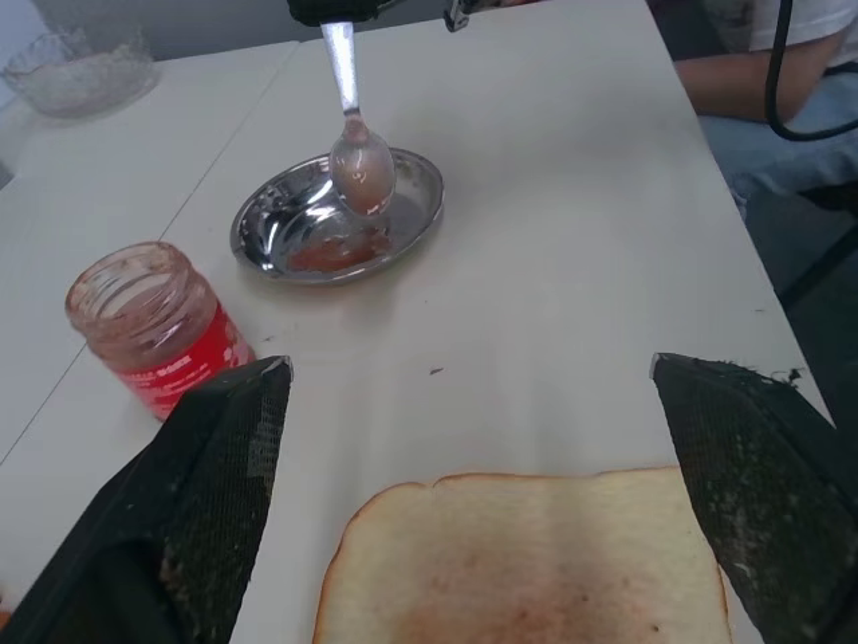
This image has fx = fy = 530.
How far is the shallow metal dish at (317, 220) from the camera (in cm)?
33.8
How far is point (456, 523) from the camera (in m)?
0.19
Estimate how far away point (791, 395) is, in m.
0.07
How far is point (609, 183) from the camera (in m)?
0.34
